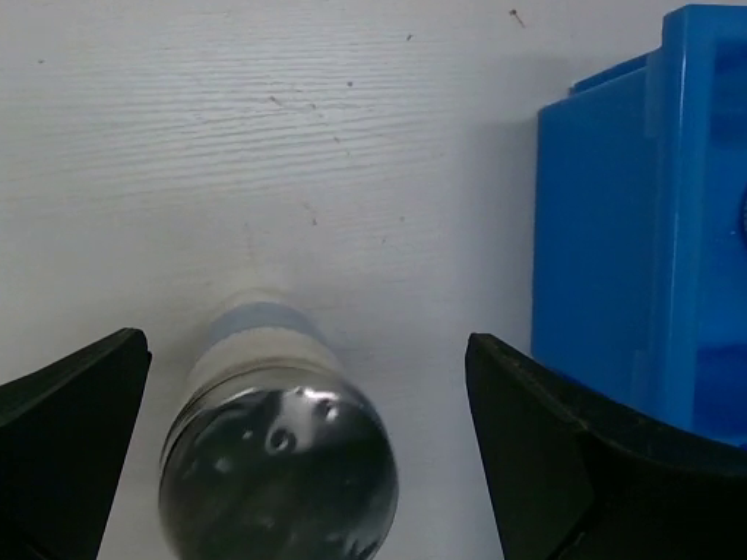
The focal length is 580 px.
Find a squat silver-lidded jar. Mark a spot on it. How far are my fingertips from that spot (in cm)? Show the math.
Where the fingertips would meet: at (303, 345), depth ≈ 14.9 cm
Squat silver-lidded jar: at (278, 478), depth ≈ 13.0 cm
Ahead = object depth - fingertip depth = 13.0 - 14.9 = -1.9 cm
Right of the fingertips ≈ -0.5 cm
Down from the fingertips ≈ 2.8 cm
Straight-line distance = √(ahead² + right² + down²) = √((-1.9)² + (-0.5)² + 2.8²) = 3.4 cm
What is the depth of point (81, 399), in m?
0.112
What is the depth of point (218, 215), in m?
0.269
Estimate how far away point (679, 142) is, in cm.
17.9
